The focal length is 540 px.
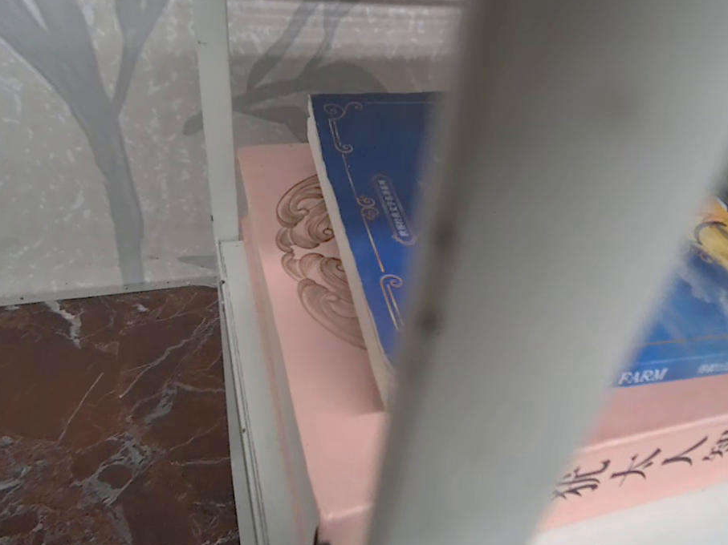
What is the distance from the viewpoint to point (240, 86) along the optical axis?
17.49 inches

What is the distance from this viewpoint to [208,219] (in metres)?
0.501

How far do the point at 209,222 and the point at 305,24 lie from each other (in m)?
0.187

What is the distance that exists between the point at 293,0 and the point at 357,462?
383 mm

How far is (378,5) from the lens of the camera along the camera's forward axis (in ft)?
1.449

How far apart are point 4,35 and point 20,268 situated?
7.28 inches

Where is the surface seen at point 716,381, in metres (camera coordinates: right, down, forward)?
(0.104, 0.030, 0.160)

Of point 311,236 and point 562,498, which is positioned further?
point 311,236

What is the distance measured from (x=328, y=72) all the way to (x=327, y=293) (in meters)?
0.335

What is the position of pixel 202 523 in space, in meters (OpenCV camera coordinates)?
(-0.097, 0.142, 0.328)

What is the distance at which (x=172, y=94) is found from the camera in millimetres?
430

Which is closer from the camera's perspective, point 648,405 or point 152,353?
point 648,405

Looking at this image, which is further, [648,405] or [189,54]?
[189,54]

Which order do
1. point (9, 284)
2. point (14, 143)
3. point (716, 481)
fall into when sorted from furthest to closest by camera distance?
point (9, 284)
point (14, 143)
point (716, 481)

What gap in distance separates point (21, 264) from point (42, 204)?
59mm

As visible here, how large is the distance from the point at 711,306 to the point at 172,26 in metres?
0.393

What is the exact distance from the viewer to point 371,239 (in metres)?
0.165

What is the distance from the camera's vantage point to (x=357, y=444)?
13.2 centimetres

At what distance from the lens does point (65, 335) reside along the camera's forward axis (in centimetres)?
42.9

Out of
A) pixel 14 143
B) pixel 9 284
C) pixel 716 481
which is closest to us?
pixel 716 481

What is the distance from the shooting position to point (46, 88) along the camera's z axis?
0.400 m

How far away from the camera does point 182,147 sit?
0.456 meters

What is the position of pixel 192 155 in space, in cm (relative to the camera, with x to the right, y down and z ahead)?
(-14.7, -9.4, 46.3)
